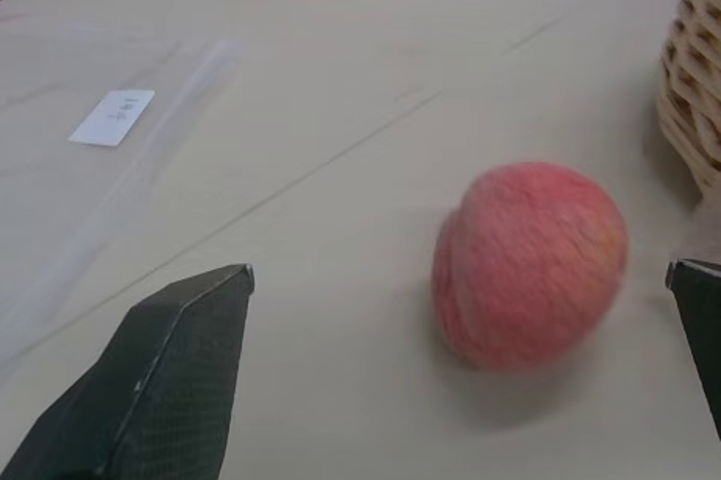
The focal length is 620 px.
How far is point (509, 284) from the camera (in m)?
0.171
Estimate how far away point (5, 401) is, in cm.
19.6
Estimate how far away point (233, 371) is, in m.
0.090
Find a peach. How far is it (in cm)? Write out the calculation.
Position in the image: (531, 264)
Edges: (463, 357), (586, 178)
Apparent size = √((586 - 463)² + (357 - 178)²) = 217 px
Physical size ≈ 6.6 cm
Distance from the camera = focal length × physical size / apparent size = 620 × 6.6 / 217 = 18.9 cm
